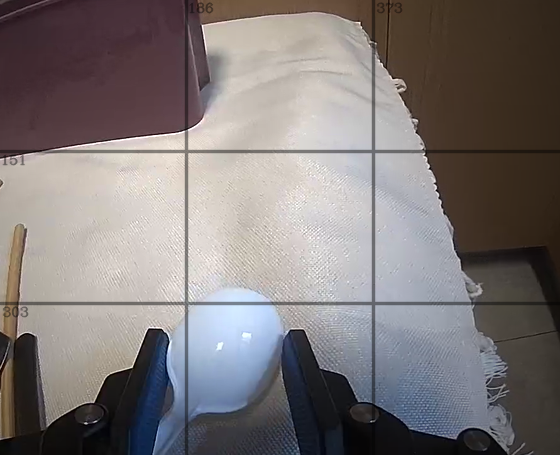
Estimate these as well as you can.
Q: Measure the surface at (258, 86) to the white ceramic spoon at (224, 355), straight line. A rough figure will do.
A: 197 millimeters
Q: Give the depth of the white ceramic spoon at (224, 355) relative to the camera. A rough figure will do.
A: 109 millimeters
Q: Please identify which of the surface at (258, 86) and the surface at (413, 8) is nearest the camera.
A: the surface at (258, 86)
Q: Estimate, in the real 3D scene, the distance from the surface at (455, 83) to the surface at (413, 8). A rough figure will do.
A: 113 millimeters
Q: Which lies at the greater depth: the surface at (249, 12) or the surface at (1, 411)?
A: the surface at (249, 12)
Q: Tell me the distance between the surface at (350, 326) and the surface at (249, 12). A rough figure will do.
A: 348 millimeters
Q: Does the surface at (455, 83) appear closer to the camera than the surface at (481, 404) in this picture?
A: no
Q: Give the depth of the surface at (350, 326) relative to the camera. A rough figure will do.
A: 133 millimeters
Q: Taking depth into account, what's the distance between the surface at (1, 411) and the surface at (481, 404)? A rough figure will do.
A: 187 millimeters
